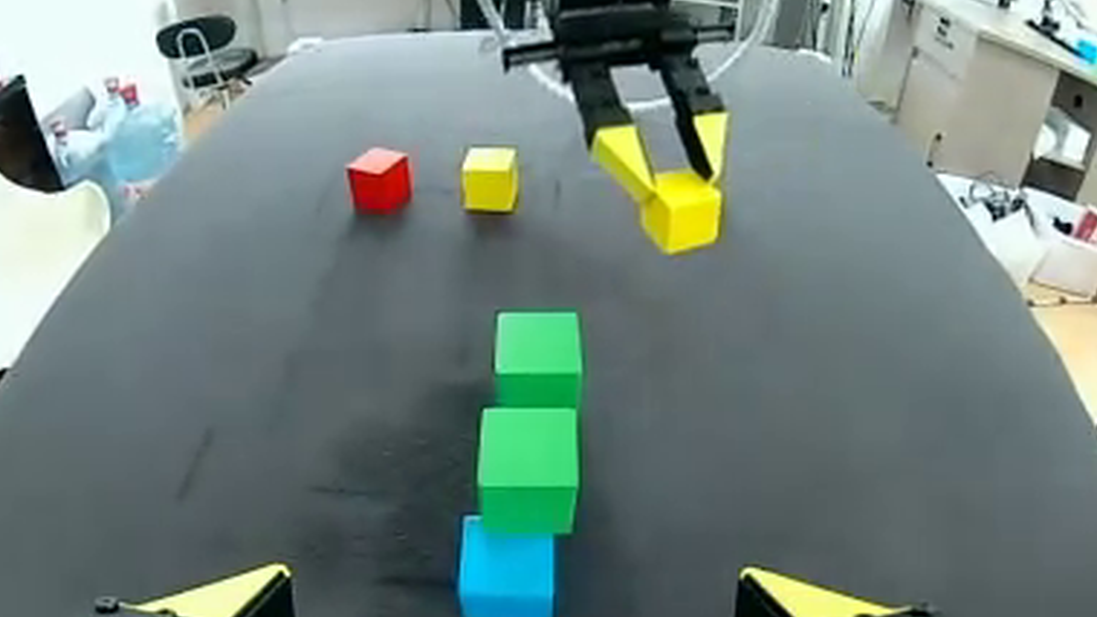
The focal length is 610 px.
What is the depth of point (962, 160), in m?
1.543
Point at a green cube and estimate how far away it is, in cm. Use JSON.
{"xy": [525, 444], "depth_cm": 19.1}
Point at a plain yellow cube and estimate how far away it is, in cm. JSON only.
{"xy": [687, 204], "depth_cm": 28.3}
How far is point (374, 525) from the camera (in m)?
0.235
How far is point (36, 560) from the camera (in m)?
0.212
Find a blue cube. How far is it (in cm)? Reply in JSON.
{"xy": [505, 572], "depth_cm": 18.8}
